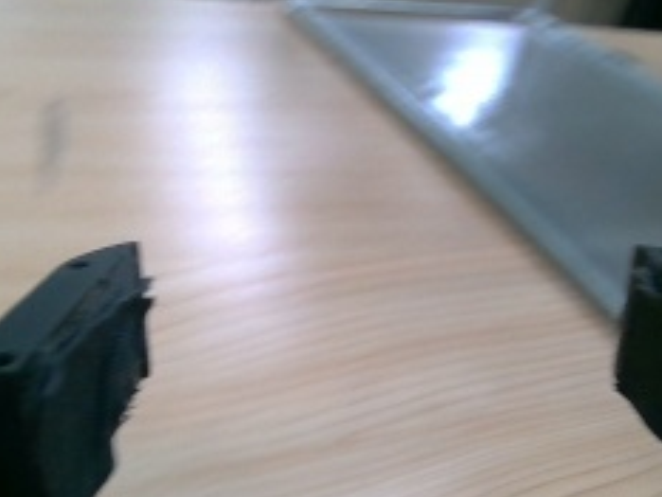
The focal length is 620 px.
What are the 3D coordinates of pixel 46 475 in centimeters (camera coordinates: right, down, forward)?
(-3.1, 2.5, 6.6)

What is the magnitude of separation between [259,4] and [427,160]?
25.4cm

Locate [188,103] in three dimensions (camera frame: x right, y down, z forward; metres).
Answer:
(-0.076, -0.078, 0.333)

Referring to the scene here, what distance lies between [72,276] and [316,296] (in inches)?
5.73

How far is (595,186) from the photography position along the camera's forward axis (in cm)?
34.5

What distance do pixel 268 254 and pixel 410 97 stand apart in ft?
0.642

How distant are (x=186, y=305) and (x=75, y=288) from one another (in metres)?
0.130

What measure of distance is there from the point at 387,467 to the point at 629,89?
44.1cm

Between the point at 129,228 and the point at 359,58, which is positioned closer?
the point at 129,228

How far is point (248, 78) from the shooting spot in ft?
1.237

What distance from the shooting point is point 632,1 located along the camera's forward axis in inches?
62.74

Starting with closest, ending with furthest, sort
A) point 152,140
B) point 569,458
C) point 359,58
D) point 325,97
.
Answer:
point 569,458, point 152,140, point 325,97, point 359,58

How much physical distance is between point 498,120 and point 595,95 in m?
0.126

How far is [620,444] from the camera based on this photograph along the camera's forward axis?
19.6 cm

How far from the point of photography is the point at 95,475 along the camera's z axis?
78 mm

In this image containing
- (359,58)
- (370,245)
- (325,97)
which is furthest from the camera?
(359,58)

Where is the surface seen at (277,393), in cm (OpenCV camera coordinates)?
(-1.6, 4.4, 18.6)

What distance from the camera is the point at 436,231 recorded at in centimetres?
27.8

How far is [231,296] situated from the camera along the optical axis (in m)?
0.217

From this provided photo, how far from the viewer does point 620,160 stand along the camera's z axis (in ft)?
1.251

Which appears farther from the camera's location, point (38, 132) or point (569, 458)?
point (38, 132)

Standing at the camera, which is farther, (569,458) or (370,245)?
(370,245)

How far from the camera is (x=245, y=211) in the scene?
0.858ft
